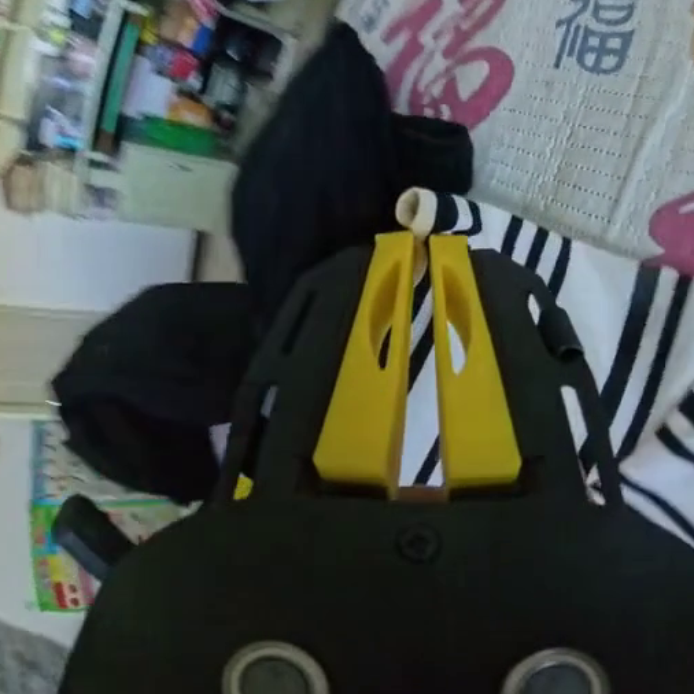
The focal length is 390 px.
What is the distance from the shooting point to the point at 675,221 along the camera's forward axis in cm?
13.7

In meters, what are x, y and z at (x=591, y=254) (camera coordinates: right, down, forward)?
(0.131, -0.045, 0.177)

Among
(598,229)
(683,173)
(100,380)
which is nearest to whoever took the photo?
(683,173)

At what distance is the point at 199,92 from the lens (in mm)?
1586

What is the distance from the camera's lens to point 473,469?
6.4cm

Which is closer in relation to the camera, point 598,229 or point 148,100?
point 598,229

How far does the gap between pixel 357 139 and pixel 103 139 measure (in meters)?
1.828

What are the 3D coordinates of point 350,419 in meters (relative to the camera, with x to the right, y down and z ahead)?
(0.000, 0.014, 0.075)

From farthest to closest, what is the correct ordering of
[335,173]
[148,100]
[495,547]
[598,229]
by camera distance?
1. [148,100]
2. [335,173]
3. [598,229]
4. [495,547]

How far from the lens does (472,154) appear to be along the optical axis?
0.226m

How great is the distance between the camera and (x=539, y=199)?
198 millimetres

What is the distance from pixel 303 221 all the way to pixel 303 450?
0.222m

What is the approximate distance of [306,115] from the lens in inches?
10.02

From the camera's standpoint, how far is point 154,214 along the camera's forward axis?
66.60 inches

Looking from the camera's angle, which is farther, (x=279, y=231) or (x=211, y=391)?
(x=211, y=391)

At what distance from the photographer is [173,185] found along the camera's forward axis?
1635mm

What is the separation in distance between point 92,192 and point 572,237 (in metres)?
1.991

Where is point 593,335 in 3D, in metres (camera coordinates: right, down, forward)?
(0.130, -0.001, 0.182)

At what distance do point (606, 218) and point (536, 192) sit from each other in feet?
0.158

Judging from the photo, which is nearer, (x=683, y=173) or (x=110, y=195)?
(x=683, y=173)

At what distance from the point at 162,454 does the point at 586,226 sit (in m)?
0.421

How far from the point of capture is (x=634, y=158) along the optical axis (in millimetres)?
147

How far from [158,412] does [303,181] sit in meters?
0.257
